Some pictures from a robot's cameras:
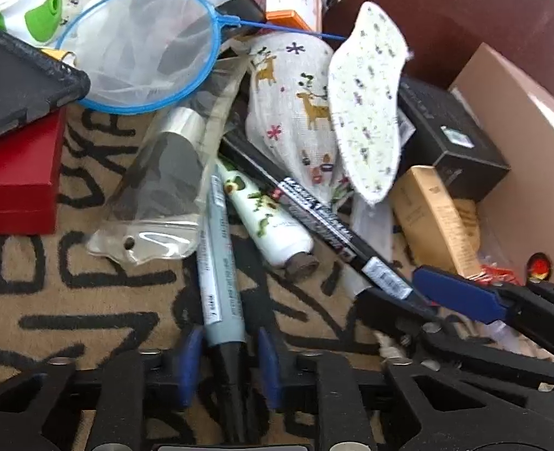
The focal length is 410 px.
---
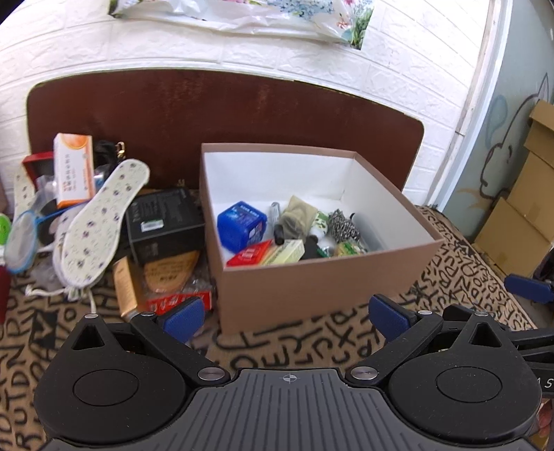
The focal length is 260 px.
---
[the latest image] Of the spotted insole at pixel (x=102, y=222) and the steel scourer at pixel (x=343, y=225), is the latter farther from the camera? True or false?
true
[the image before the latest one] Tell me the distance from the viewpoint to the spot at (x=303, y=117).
about 217 millimeters
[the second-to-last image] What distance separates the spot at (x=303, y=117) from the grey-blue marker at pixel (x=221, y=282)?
about 103 millimeters
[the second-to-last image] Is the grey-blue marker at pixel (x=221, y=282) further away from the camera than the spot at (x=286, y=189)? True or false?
false
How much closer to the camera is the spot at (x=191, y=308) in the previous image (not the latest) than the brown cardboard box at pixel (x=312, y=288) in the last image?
95 millimeters
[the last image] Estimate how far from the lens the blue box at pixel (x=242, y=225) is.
about 355 millimeters
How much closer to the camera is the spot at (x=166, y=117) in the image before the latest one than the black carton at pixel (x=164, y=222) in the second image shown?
122 millimeters
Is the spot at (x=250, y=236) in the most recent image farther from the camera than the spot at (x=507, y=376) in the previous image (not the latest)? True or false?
true
